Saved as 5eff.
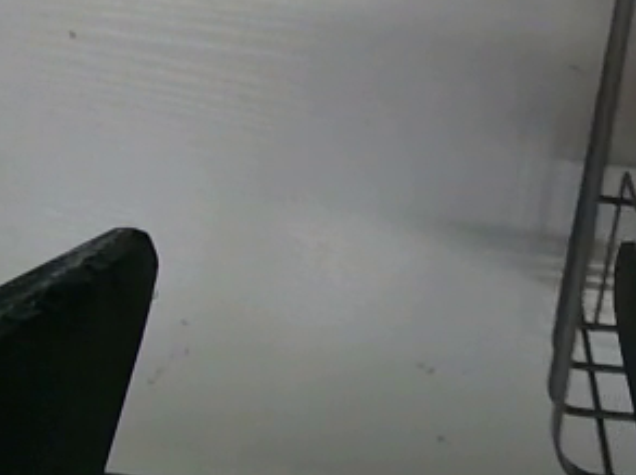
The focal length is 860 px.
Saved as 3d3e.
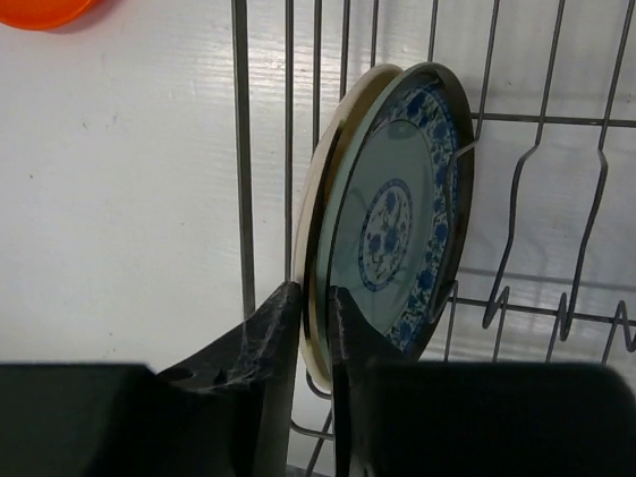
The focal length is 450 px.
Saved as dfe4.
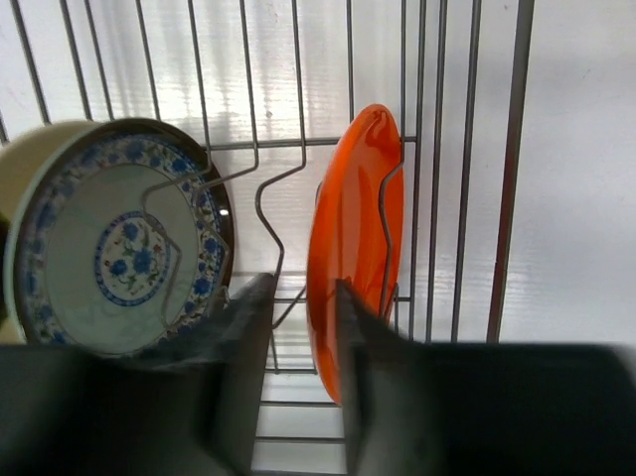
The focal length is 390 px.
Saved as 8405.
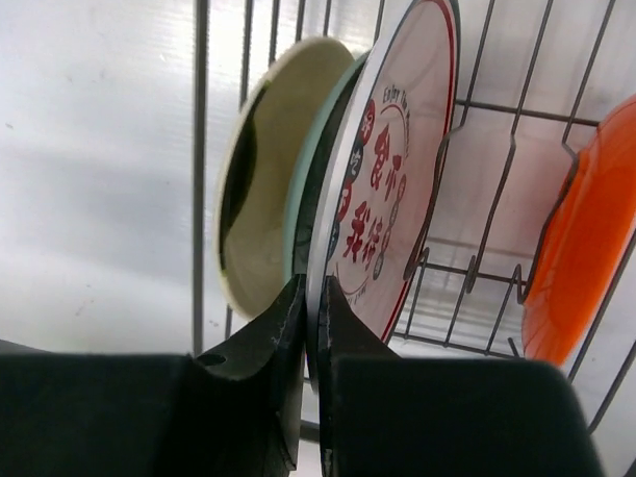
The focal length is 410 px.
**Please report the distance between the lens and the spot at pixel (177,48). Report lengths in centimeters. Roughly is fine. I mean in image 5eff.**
37 centimetres

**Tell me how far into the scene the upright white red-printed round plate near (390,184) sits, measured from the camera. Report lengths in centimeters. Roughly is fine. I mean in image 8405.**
18 centimetres

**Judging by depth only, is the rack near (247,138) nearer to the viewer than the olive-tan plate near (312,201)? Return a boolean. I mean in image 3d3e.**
False

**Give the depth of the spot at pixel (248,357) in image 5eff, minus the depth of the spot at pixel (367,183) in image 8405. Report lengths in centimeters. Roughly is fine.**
27 centimetres

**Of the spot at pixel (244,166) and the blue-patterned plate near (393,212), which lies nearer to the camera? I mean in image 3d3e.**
The blue-patterned plate near (393,212)

